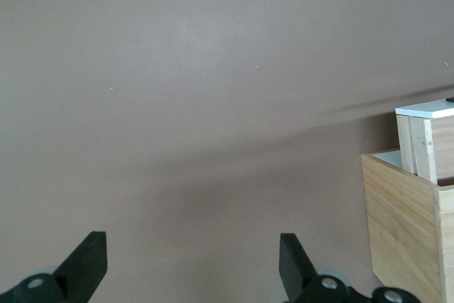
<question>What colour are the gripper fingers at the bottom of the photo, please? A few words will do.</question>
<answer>Mostly black</answer>
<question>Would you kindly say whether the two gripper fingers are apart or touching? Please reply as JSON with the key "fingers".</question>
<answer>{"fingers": "apart"}</answer>
<question>lateral offset of the spot near x=423, y=144 from the gripper fingers? Reply in plain English.</question>
<answer>323 millimeters to the right to line up with the spot near x=423, y=144.</answer>
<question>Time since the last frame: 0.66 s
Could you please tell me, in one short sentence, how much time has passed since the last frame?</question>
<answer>0.66 s has passed since the last frame.</answer>
<question>Along the gripper's pointing direction, would the spot near x=423, y=144 lie beyond a 700 millimeters advance? Answer yes or no.</question>
<answer>No.</answer>
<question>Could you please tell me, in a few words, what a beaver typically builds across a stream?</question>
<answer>A dam</answer>
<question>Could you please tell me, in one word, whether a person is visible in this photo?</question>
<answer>No</answer>
